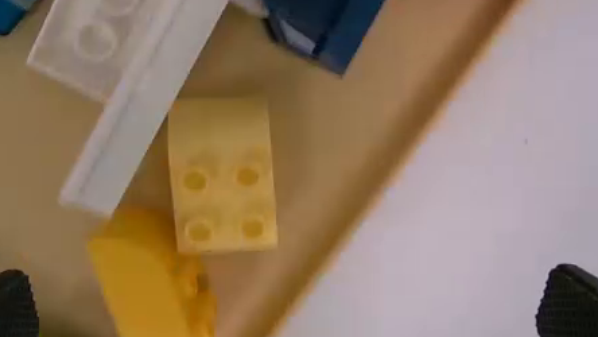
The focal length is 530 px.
Distance between the pale yellow brick @ x=224, y=177 and the tray @ x=364, y=162 please
(Unit: millimetres)
Answer:
51
i need the depth for the tray
(Unit: millimetres)
Answer:
185
Determine whether the pale yellow brick is narrower than 16 mm. Write 1 for yes and 0 for no.
Answer:
0
